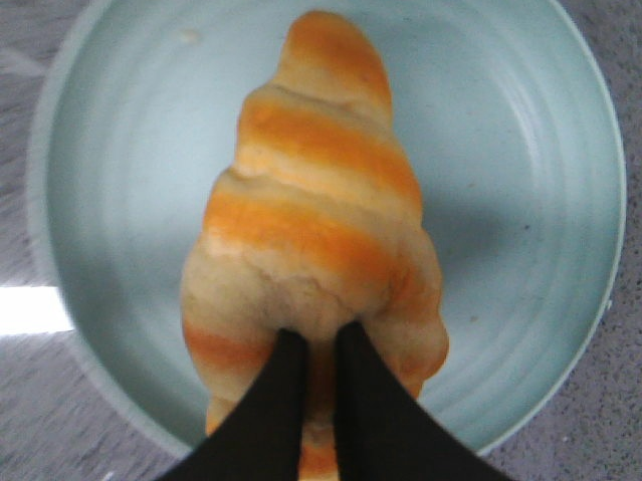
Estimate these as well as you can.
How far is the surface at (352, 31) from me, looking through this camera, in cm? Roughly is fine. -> Looks like 14 cm.
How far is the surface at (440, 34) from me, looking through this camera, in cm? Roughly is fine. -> Looks like 19 cm.
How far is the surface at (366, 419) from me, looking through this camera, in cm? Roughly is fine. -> Looks like 8 cm.
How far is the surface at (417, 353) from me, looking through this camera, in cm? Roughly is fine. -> Looks like 13 cm.
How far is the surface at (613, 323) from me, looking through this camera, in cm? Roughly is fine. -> Looks like 23 cm.
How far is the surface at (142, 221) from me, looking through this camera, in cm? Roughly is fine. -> Looks like 18 cm.
